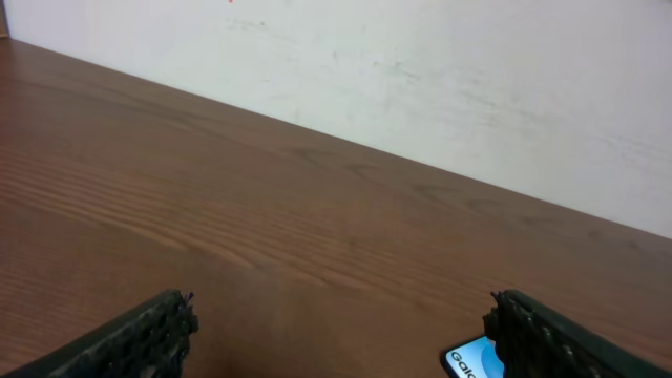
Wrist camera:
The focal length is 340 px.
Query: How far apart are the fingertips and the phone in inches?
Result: approximately 9.8 inches
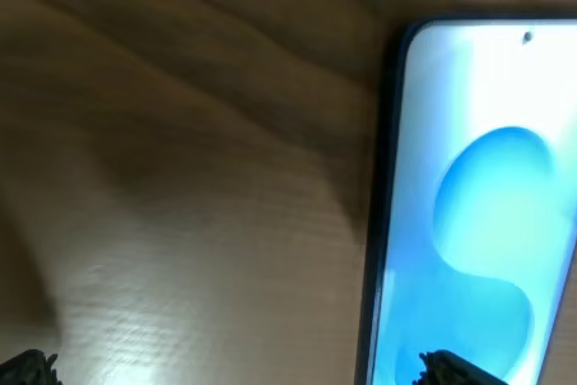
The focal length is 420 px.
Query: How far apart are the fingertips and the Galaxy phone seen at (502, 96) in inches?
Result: approximately 3.9 inches
